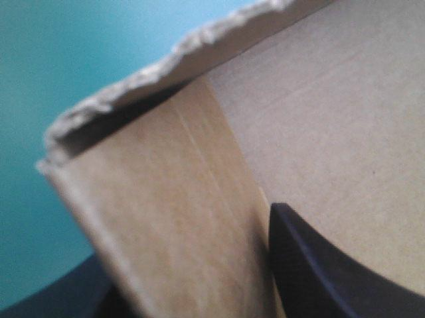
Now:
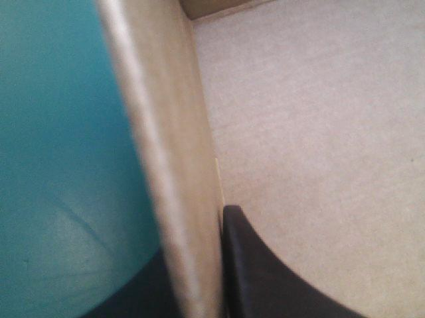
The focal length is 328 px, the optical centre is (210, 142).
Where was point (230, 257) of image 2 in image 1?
on the gripper
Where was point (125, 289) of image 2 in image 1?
on the gripper
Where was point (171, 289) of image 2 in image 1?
on the gripper
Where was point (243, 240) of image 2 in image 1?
on the gripper
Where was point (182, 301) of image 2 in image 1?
on the gripper
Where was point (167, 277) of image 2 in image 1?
on the gripper
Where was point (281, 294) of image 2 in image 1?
on the gripper
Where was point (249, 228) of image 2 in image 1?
on the gripper
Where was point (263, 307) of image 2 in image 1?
on the gripper
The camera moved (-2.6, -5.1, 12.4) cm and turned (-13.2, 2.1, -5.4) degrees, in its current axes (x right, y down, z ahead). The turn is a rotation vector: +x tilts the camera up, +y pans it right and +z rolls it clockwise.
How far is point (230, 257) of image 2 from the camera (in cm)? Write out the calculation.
Same point in image 1: it moves with the camera, so can't triangulate
Estimated depth ≈ 8.5 cm
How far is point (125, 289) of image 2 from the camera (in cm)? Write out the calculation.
Same point in image 1: it moves with the camera, so can't triangulate
Estimated depth ≈ 7.0 cm
